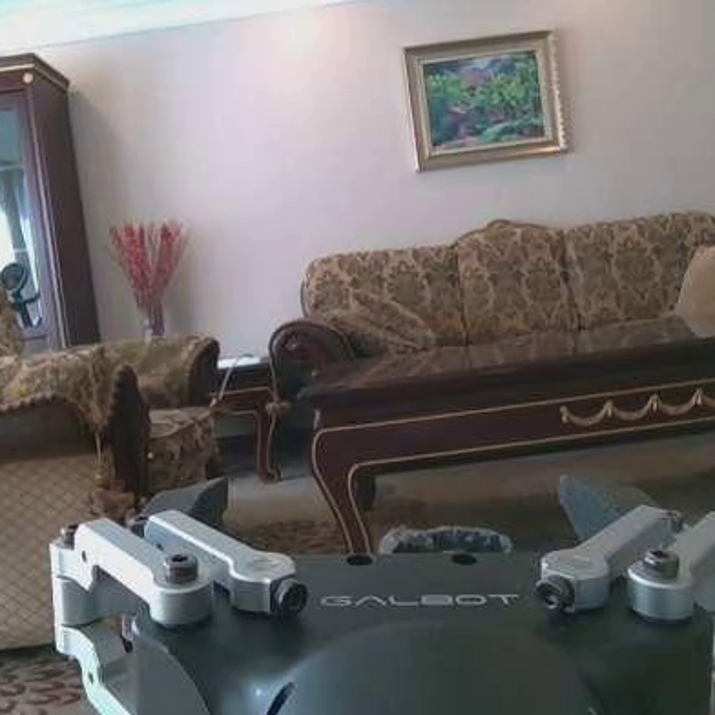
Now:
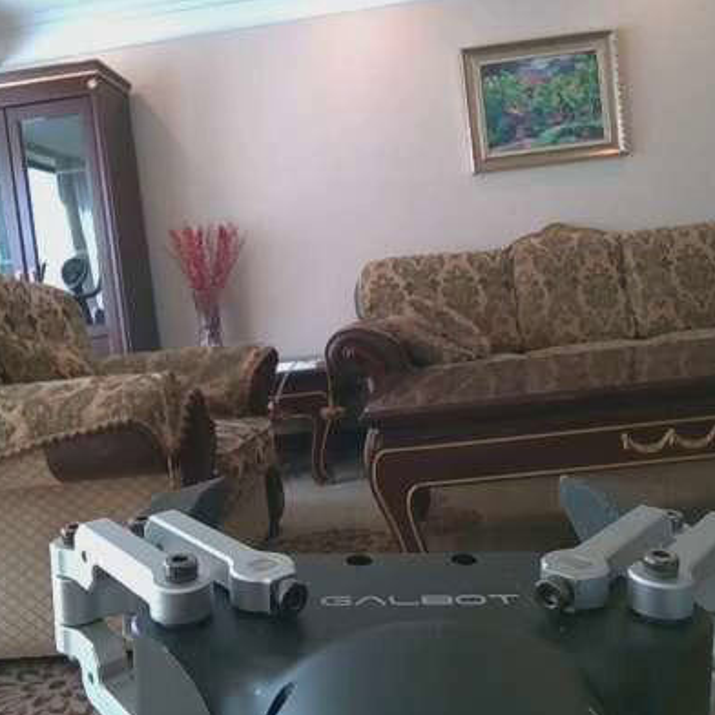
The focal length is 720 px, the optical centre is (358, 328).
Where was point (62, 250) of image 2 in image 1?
[2, 255]
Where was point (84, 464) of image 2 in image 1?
[6, 444]
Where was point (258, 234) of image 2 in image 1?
[201, 233]
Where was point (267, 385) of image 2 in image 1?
[208, 379]
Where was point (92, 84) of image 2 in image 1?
[27, 79]
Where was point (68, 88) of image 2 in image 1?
[3, 82]
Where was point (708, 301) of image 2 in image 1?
[648, 293]
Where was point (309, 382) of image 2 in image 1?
[253, 377]
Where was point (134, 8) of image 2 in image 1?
[72, 4]
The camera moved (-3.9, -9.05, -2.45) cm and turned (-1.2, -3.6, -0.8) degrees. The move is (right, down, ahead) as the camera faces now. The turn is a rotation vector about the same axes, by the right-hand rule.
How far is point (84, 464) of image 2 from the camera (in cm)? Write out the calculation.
Match in image 1: (6, 444)
Lens distortion: small
With the camera's turn undone = (6, 444) rotated by (1.2, 3.6, 0.8) degrees = (60, 421)
Disparity in y = 421 - 464 = -43 px
Pixels from centre = 421 - 328 = 93 px
Depth = (focal length · move down - pixels from centre · move ahead) / disparity = (720 · (-9.05) - 93 · (-2.45)) / (-43) = (-6516 - (-227.85)) / (-43) = -6288.15 / (-43) = 146.2 cm
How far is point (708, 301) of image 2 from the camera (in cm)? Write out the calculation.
Match in image 1: (648, 293)
Lens distortion: small
With the camera's turn undone = (648, 293) rotated by (1.2, 3.6, 0.8) degrees = (703, 281)
Disparity in y = 281 - 301 = -20 px
Pixels from centre = 281 - 328 = -47 px
Depth = (focal length · move down - pixels from centre · move ahead) / disparity = (720 · (-9.05) - (-47) · (-2.45)) / (-20) = (-6516 - 115.15) / (-20) = -6631.15 / (-20) = 331.6 cm
